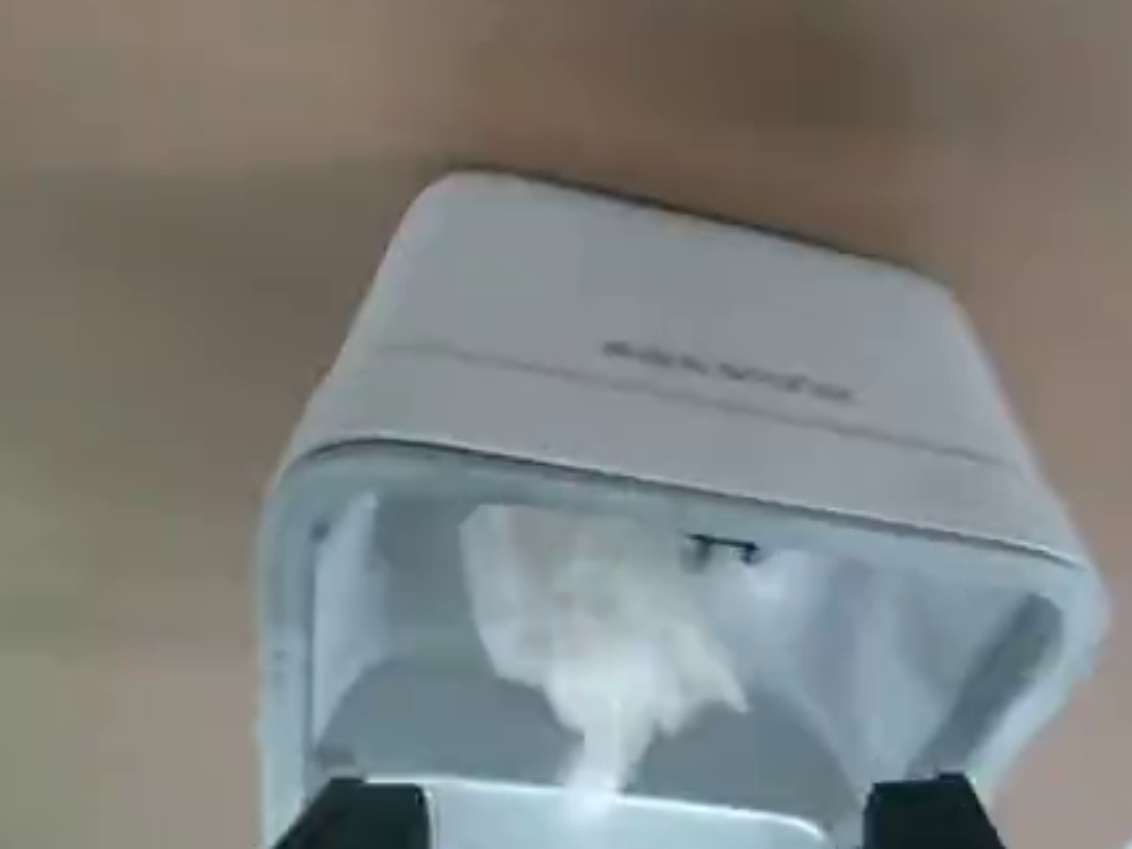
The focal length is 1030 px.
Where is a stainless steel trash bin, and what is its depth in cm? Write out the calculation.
Pixel: (662, 398)
Endpoints: (263, 637), (1098, 637)
Span in pixels = 1098 - 263 = 835 px
Physical span ≈ 14.5 cm
Depth = focal length · physical span / span in pixels = 1030 · 14.5 / 835 = 17.9 cm
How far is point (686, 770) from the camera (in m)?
0.26
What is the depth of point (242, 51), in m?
0.23
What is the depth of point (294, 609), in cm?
16.6
